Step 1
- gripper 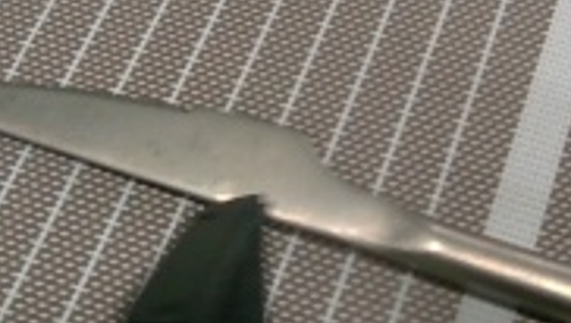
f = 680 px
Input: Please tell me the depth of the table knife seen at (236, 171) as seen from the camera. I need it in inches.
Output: 6.0 in
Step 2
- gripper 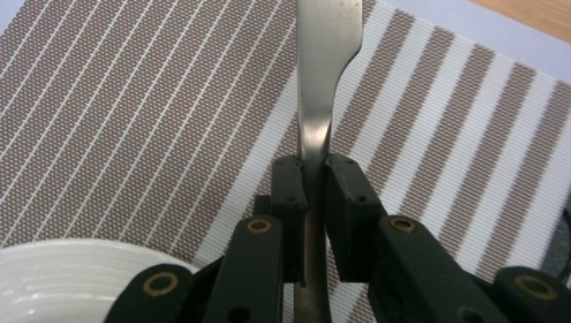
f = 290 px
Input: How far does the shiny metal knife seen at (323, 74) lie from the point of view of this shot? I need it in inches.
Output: 3.7 in
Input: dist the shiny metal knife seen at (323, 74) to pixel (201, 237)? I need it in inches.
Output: 3.8 in
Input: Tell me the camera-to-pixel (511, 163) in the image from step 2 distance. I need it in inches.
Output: 5.7 in
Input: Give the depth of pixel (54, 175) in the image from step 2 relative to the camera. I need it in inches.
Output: 5.9 in
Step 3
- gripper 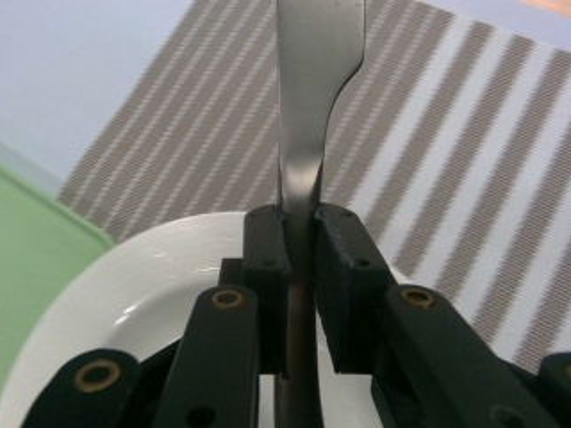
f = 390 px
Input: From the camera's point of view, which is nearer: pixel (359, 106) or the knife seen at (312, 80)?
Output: the knife seen at (312, 80)
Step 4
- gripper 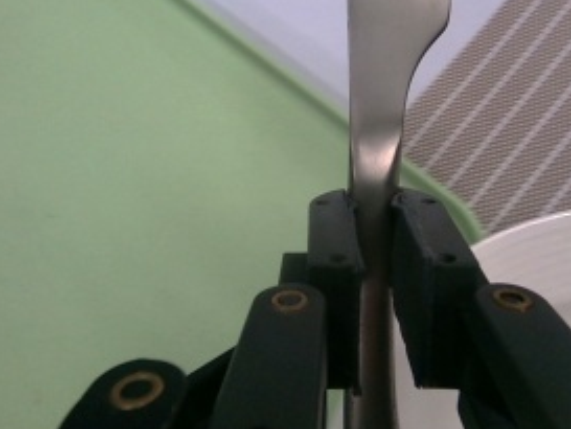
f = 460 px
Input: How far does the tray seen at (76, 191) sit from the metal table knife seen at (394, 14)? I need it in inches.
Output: 8.6 in
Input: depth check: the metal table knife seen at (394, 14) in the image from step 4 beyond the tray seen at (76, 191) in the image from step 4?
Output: no
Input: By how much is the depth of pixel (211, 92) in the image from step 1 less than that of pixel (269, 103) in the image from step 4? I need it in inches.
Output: 2.8 in
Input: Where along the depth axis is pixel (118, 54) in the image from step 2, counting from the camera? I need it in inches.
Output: 6.2 in
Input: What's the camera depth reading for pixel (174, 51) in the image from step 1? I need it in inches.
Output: 6.5 in
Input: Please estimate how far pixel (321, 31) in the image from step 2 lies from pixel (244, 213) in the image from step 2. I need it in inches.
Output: 3.5 in
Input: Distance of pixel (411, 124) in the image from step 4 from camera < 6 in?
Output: no
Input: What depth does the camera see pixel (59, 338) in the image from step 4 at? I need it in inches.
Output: 9.6 in
